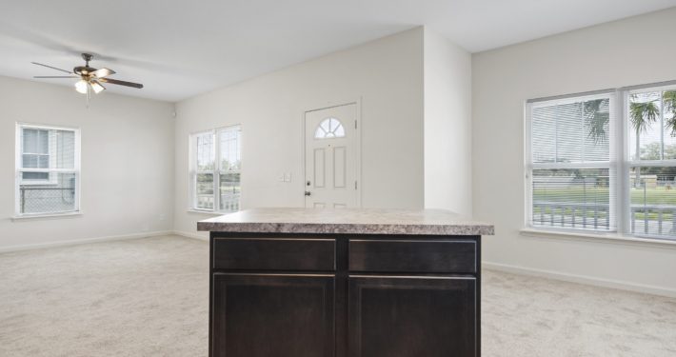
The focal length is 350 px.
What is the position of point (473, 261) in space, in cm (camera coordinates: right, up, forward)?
(63, -39, 163)

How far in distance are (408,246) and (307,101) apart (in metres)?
3.60

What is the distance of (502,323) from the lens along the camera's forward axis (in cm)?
272

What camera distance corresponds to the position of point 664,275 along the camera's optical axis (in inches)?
132

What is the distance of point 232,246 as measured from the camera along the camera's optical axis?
1.72 m

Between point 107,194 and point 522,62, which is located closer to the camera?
point 522,62

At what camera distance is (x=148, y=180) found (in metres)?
7.06

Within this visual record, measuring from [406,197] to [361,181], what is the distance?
629 mm

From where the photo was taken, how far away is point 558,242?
3936 mm

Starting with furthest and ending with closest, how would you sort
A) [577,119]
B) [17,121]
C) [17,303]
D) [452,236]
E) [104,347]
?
1. [17,121]
2. [577,119]
3. [17,303]
4. [104,347]
5. [452,236]

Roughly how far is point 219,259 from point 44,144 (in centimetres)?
611

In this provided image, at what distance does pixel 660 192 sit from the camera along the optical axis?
344cm

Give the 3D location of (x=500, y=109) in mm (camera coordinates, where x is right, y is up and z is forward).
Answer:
(2027, 868, 4363)

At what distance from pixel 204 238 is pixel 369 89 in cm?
423

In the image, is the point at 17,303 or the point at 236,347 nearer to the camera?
the point at 236,347

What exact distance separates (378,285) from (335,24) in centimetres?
301

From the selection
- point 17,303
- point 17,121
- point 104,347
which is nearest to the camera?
point 104,347

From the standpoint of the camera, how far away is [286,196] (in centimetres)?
517

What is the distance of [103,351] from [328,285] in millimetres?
1713

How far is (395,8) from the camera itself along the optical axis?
11.1ft

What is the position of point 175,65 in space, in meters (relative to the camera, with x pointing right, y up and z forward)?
(-2.34, 1.63, 5.04)

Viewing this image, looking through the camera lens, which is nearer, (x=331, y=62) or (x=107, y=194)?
(x=331, y=62)

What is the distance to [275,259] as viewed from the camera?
5.59 ft
